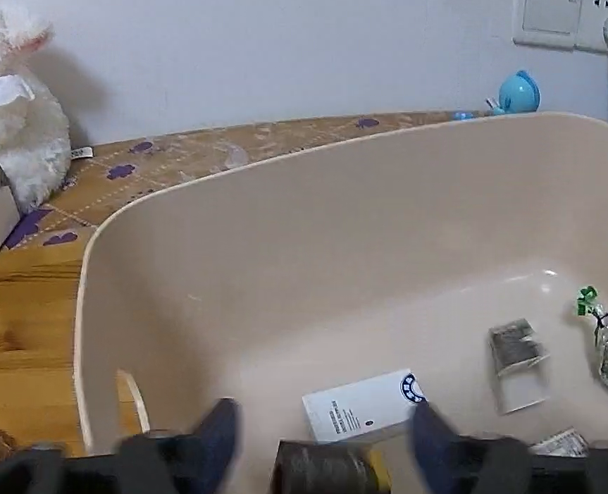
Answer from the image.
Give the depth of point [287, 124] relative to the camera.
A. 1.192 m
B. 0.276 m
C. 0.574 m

C. 0.574 m

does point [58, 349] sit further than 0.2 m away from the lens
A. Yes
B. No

A. Yes

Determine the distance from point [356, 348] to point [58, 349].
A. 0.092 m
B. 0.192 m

B. 0.192 m

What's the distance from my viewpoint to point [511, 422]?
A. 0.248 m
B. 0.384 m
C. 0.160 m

A. 0.248 m

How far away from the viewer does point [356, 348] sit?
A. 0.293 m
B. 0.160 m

A. 0.293 m

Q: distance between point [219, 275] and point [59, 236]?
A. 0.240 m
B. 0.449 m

A. 0.240 m

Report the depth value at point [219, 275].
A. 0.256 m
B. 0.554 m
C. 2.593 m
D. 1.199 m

A. 0.256 m

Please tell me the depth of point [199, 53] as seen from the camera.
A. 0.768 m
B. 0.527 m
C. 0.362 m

B. 0.527 m

